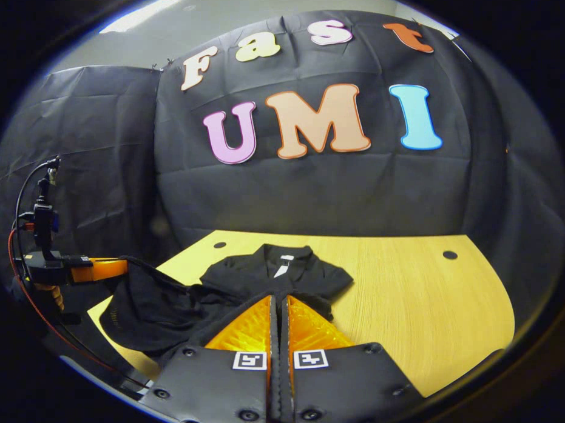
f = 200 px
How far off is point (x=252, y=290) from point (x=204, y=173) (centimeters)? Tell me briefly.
Looks like 71.7 centimetres.
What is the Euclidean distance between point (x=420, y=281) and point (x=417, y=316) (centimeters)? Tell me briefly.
roughly 15.2 centimetres
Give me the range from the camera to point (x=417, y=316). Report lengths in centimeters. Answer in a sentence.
The camera is 31.6 centimetres from point (x=417, y=316).
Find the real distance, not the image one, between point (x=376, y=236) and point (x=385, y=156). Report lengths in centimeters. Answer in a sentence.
My estimate is 36.5 centimetres.
